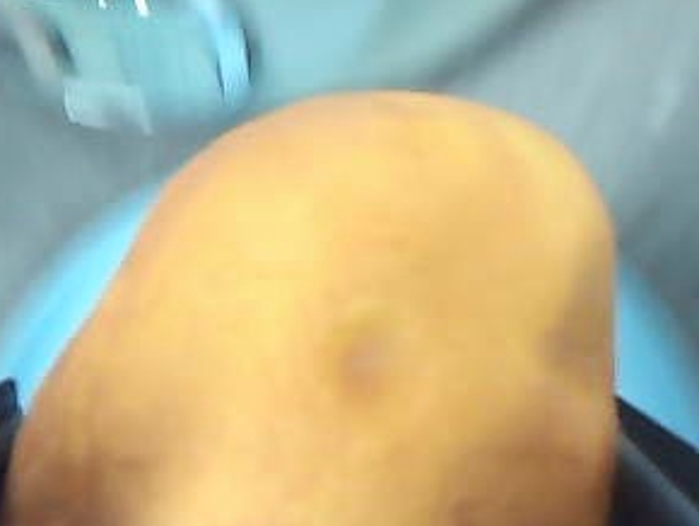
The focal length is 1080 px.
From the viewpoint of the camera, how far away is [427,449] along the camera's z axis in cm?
8.9

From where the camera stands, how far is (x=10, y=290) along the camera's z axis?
328 mm

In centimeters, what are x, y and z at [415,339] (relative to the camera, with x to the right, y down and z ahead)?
(0.6, 0.6, 9.3)

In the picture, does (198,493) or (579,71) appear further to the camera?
(579,71)

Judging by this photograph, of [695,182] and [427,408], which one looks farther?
[695,182]

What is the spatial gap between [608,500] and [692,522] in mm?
14

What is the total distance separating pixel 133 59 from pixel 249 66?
0.095 feet

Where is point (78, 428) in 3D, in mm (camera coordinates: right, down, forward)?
(-24, 14, 94)

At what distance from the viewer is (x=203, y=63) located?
0.261m

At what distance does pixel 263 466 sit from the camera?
87 millimetres

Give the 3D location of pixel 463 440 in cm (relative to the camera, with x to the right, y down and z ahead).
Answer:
(0.9, 1.5, 9.1)

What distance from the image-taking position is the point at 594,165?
0.338m

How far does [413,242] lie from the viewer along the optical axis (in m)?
0.097

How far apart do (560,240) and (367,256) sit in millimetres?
21

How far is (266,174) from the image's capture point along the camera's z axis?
0.100m

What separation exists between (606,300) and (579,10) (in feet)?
0.852

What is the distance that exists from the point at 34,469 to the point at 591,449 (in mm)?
51

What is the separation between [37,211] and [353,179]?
25.6 centimetres

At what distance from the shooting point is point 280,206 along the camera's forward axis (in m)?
0.097

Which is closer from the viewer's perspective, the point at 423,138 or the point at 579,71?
the point at 423,138

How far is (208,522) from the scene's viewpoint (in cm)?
8.6
